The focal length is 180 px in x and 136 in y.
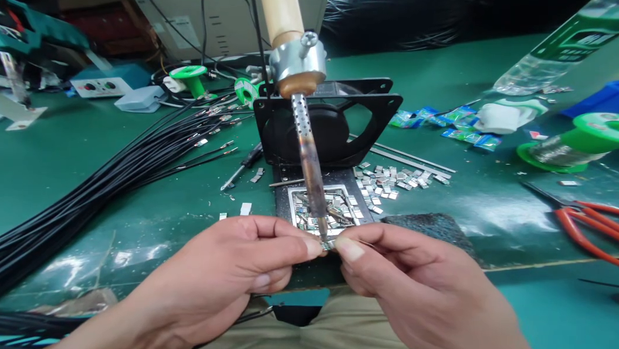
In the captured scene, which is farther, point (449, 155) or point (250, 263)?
point (449, 155)

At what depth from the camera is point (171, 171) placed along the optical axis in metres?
0.243

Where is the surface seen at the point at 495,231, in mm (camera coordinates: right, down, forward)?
(187, 80, 235)

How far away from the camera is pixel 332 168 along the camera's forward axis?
0.859 ft

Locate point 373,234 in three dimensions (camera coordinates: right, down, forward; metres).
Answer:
(0.047, 0.062, 0.153)

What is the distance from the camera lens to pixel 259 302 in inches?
16.12

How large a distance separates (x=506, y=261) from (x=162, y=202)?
38.3 cm

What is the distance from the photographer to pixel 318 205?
0.440 feet

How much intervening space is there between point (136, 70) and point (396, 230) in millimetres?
650

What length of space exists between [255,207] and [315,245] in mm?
110

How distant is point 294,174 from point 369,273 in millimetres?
158

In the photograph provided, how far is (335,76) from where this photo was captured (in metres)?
0.553

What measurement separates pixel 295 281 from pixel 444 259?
0.123 meters

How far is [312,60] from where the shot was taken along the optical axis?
4.39 inches

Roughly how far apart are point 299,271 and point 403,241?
0.105 metres

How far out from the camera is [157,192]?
22.0 centimetres

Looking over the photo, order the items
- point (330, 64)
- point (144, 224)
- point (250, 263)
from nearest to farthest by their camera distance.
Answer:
point (250, 263)
point (144, 224)
point (330, 64)

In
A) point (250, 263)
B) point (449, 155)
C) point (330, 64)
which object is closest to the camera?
point (250, 263)

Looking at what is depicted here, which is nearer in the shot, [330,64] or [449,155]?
[449,155]

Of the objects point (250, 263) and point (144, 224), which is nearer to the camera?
point (250, 263)

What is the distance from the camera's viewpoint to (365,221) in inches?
8.32

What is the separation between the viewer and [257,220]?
0.508 feet

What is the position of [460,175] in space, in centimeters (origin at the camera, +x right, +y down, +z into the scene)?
(19.0, 0.4, 28.8)
